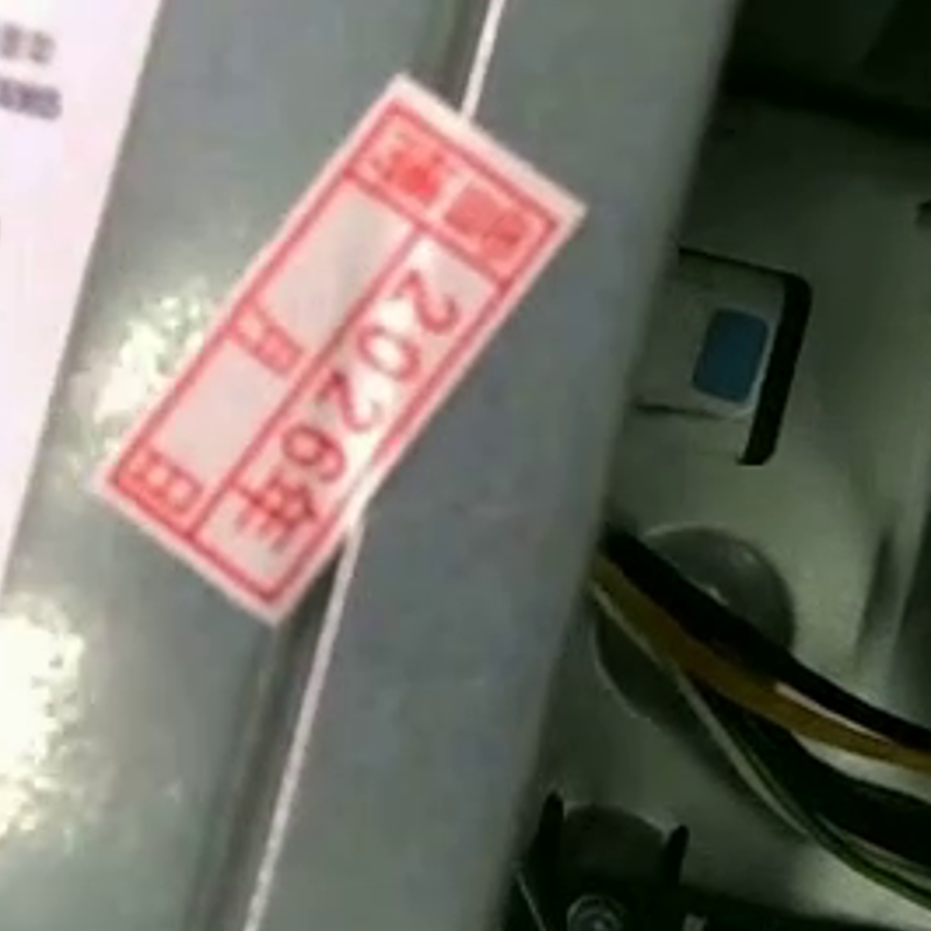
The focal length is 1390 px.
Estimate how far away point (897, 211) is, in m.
0.193
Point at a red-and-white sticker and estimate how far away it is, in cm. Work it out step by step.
Location: (421, 236)
Endpoints: (183, 557), (491, 140)
Apparent span = sqrt((491 - 183)^2 + (557 - 140)^2) = 518 px
Physical span: about 1.5 cm
Distance = focal length * physical span / apparent span = 1390 * 1.5 / 518 = 4.0 cm
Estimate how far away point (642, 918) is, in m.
0.177
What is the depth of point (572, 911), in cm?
17.7
